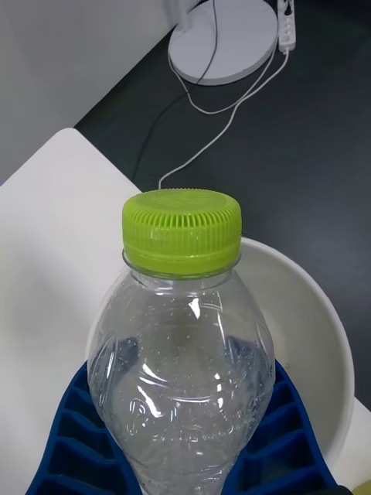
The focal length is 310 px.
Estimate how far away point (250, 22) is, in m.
1.550
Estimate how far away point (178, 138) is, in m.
1.478
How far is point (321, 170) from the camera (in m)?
1.254
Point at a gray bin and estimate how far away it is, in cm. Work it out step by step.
Position in the image: (328, 372)
Opposite edges: (262, 243), (349, 425)
Span in the image = sqrt((349 - 262)^2 + (425 - 243)^2) = 202 px
True span ≈ 13.8 cm
Distance from the camera = focal length * true span / span in the image = 310 * 13.8 / 202 = 21.2 cm
